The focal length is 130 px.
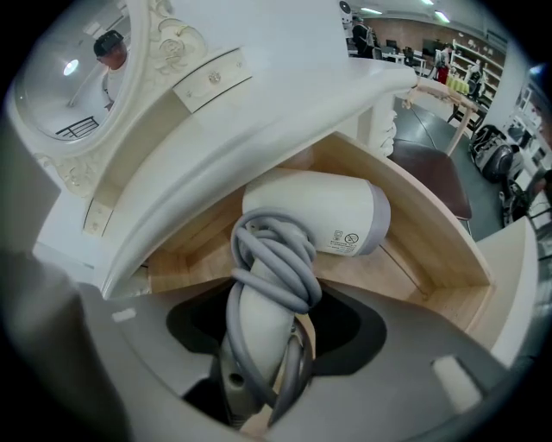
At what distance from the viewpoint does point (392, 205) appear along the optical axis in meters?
0.105

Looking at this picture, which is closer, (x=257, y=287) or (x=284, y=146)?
(x=257, y=287)

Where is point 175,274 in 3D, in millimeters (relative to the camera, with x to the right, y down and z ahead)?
(-171, 93, 180)

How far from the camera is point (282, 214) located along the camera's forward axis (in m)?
0.087

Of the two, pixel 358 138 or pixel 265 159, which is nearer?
pixel 265 159

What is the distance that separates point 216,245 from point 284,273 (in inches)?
7.22

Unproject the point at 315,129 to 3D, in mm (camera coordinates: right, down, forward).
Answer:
(29, -67, 84)

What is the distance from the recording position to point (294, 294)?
66mm

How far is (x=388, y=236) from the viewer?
0.422 ft

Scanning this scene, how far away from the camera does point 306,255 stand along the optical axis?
7.8 cm

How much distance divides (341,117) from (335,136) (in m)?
0.044

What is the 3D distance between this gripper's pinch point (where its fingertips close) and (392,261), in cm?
14.7

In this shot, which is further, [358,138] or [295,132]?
[358,138]

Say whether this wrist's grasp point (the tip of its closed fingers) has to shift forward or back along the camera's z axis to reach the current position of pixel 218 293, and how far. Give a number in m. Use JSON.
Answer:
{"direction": "back", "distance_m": 0.044}

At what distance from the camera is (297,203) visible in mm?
92

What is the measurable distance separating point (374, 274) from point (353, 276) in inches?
1.04

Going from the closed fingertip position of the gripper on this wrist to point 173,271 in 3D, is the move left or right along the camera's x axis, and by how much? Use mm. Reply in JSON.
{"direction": "left", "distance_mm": 166}

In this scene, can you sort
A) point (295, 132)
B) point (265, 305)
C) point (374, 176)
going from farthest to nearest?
point (374, 176)
point (295, 132)
point (265, 305)

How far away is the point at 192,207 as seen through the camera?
0.331 ft

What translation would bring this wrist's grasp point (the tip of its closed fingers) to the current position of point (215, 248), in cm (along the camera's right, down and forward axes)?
(-9.9, -0.2, 10.6)

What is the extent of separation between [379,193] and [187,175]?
156 millimetres

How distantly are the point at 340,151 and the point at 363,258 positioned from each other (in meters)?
0.129

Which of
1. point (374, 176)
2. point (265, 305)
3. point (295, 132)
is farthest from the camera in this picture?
point (374, 176)

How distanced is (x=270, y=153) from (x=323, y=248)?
83mm

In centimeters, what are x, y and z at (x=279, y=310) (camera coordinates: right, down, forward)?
(0.2, 5.0, 6.3)

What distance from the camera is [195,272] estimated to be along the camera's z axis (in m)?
0.204

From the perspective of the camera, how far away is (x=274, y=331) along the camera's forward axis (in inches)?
2.32
